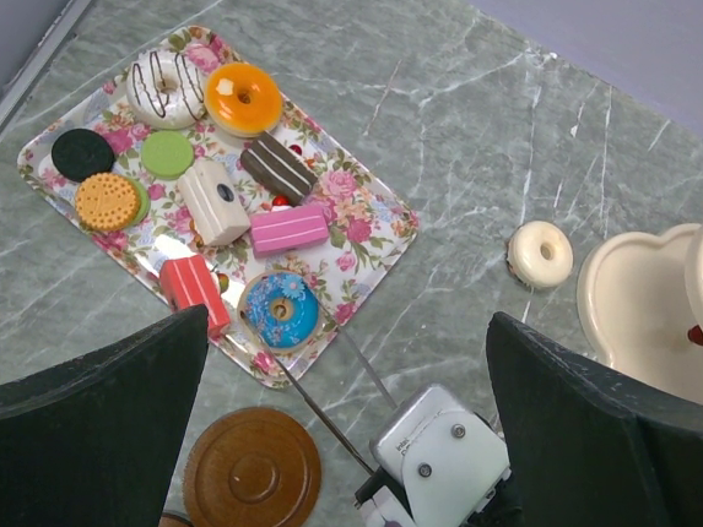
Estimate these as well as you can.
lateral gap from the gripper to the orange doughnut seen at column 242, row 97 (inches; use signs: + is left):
+4
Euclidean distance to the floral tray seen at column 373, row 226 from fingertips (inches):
13
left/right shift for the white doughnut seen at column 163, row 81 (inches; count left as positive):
+7
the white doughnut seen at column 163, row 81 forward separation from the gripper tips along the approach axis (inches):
12
